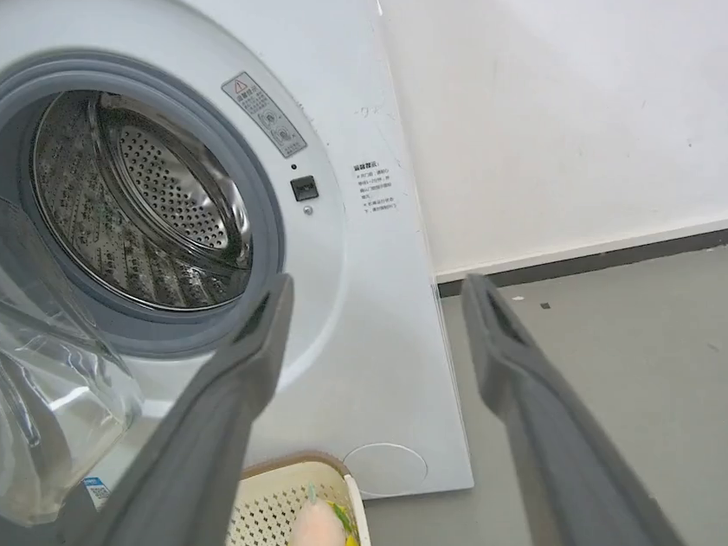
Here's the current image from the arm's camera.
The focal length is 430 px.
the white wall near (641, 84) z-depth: 77.0 centimeters.
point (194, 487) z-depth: 6.3 centimeters.
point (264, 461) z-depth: 56.0 centimeters.
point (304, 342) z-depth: 48.5 centimeters.
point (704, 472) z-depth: 53.4 centimeters.
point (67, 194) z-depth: 66.0 centimeters.
